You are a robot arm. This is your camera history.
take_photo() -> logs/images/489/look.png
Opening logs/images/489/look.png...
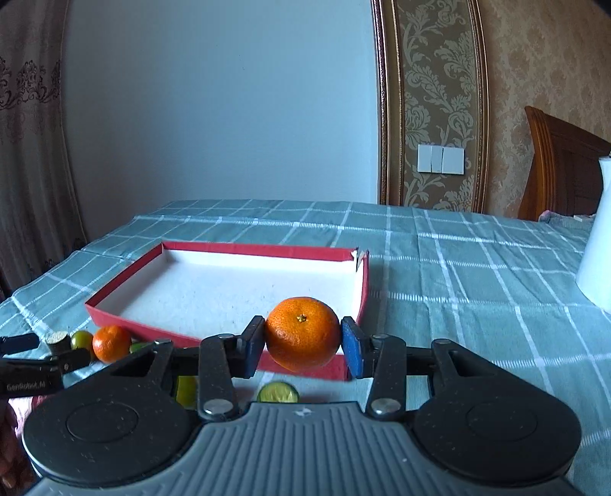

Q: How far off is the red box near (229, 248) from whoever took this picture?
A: 41.6 centimeters
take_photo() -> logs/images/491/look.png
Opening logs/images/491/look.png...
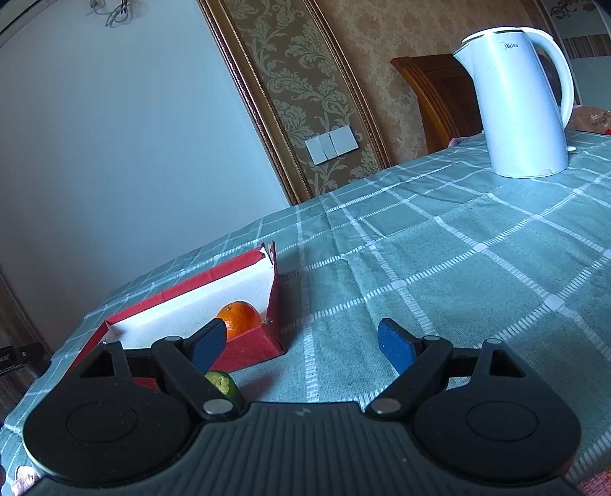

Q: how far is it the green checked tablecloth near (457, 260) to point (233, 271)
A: 28.7 centimeters
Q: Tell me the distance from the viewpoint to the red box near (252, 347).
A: 21.4 centimeters
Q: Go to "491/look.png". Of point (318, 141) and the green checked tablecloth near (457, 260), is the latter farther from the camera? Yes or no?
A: no
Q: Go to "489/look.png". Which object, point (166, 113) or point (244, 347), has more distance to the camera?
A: point (166, 113)
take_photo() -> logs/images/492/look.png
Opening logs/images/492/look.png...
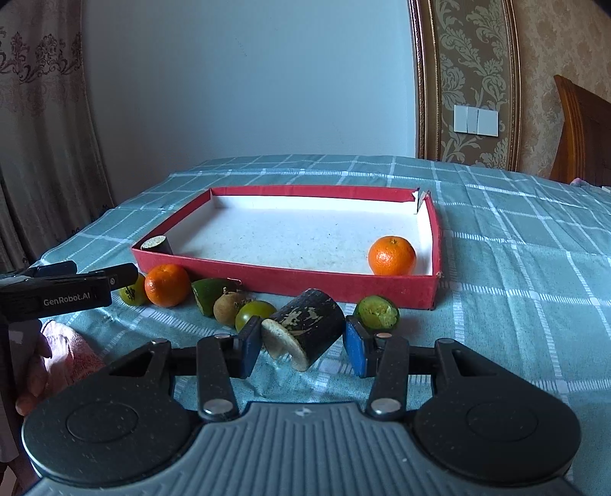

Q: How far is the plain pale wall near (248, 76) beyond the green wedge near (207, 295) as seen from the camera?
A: 57.3 centimeters
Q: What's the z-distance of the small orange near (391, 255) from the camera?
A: 23.2 centimeters
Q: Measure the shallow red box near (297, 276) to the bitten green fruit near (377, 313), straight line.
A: 7.5 centimeters
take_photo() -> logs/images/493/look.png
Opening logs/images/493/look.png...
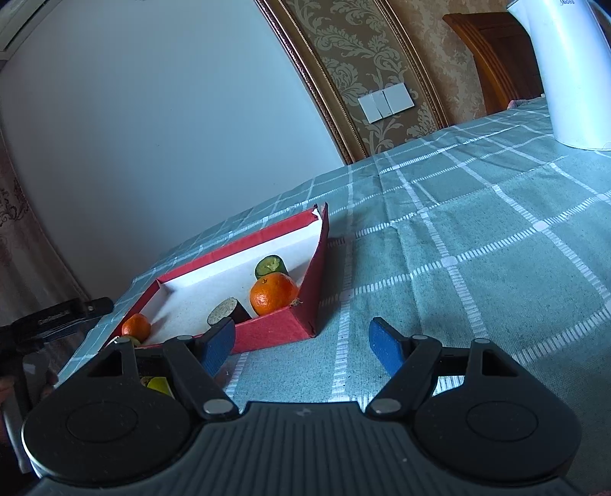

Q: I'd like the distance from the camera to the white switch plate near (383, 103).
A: 78.2 centimeters
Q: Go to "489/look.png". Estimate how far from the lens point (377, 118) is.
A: 81.9 centimeters
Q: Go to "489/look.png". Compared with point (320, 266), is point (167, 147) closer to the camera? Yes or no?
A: no
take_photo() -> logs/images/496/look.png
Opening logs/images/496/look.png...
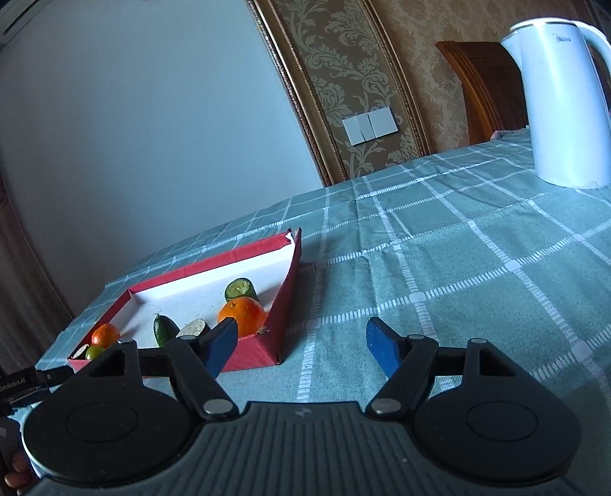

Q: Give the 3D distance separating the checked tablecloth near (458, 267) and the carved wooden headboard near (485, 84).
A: 99.3 centimeters
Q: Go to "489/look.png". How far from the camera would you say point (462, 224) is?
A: 54.0 centimeters
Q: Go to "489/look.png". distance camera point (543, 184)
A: 73.3 centimeters
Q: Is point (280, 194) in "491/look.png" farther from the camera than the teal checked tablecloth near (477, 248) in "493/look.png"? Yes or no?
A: yes
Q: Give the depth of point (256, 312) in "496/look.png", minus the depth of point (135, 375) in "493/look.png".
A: 17.3 centimeters
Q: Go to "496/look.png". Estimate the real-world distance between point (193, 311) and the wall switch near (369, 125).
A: 77.1 centimeters
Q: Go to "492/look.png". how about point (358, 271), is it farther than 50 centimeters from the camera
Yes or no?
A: no
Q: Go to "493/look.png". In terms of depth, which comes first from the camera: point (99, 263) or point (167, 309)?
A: point (167, 309)
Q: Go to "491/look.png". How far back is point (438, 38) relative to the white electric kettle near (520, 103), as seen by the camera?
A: 69.8 centimeters
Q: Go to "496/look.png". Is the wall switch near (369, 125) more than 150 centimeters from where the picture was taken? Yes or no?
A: no
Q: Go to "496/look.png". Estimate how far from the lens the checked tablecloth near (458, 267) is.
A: 22.5 centimeters
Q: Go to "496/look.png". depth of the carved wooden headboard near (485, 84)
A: 75.4 centimeters
